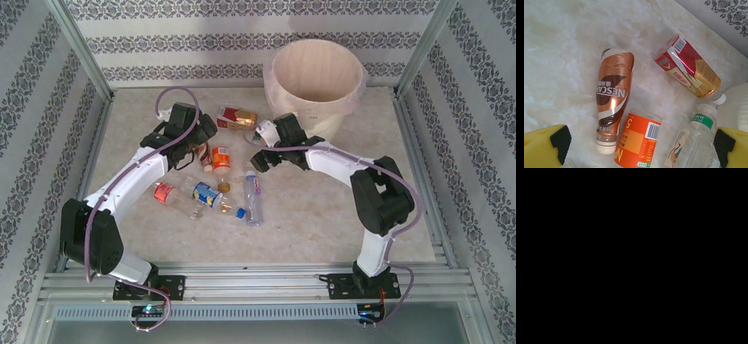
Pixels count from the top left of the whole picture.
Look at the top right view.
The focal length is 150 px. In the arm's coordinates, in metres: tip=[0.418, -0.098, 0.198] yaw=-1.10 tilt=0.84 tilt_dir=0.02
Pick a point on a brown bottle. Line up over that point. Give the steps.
Brown bottle: pixel (613, 93)
Where the gripper would land: (598, 126)
Gap right in the image: about 0.013 m
Gap up in the image: about 0.047 m
Image right, in the arm's axes = (cos(yaw), sin(yaw)) = (cos(-1.10), sin(-1.10)) = (0.454, -0.891)
Image up, in the arm's axes = (-sin(yaw), cos(yaw)) = (0.891, 0.454)
Move = gap right * image right + gap up * image up = 0.013 * (0.454, -0.891) + 0.047 * (0.891, 0.454) = (0.048, 0.010) m
New position = tip + move = (0.418, -0.098) + (0.048, 0.010) = (0.466, -0.088) m
Distance to move = sqrt(0.048^2 + 0.010^2) = 0.049 m
Already lined up (within 0.02 m)? 0.049 >= 0.02, so no
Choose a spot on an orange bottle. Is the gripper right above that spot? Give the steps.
Orange bottle: pixel (637, 134)
Where the gripper would land: (598, 126)
Gap right in the image: about 0.051 m
Gap up in the image: about -0.012 m
Image right, in the arm's axes = (cos(yaw), sin(yaw)) = (cos(-1.10), sin(-1.10)) = (0.454, -0.891)
Image up, in the arm's axes = (-sin(yaw), cos(yaw)) = (0.891, 0.454)
Move = gap right * image right + gap up * image up = 0.051 * (0.454, -0.891) + (-0.012) * (0.891, 0.454) = (0.012, -0.051) m
New position = tip + move = (0.418, -0.098) + (0.012, -0.051) = (0.430, -0.149) m
Distance to move = sqrt(0.012^2 + (-0.051)^2) = 0.052 m
Lined up (within 0.02 m)? 0.052 >= 0.02, so no
